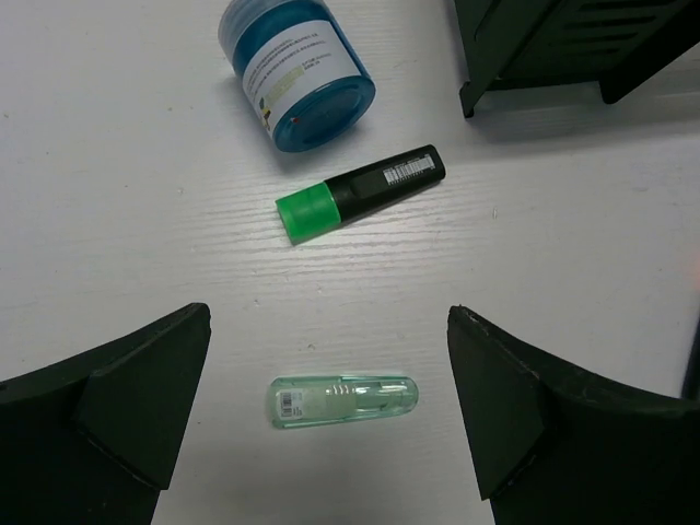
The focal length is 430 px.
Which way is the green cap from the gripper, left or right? Hmm, left.
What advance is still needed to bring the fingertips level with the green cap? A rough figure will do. Still 101 mm.
